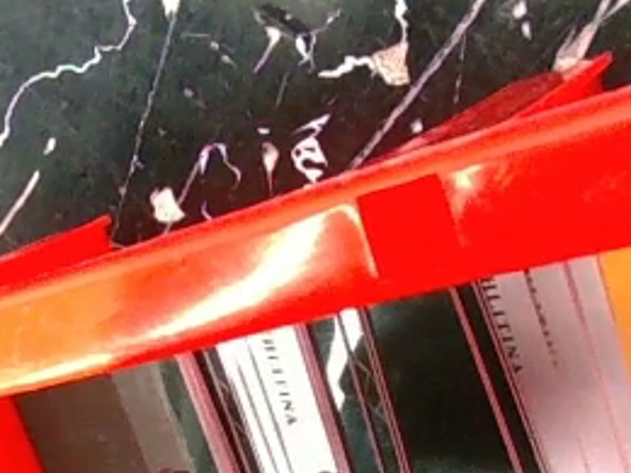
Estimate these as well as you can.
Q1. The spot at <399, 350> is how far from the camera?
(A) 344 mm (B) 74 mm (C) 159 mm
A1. C

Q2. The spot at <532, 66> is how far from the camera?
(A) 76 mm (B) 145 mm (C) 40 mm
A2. B

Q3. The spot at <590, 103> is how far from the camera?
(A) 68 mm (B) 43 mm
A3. A

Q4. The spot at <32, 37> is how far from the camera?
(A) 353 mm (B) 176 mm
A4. B

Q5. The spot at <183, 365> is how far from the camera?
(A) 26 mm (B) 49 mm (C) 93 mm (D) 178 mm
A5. D

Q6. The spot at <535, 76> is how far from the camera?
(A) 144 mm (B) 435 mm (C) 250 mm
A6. A

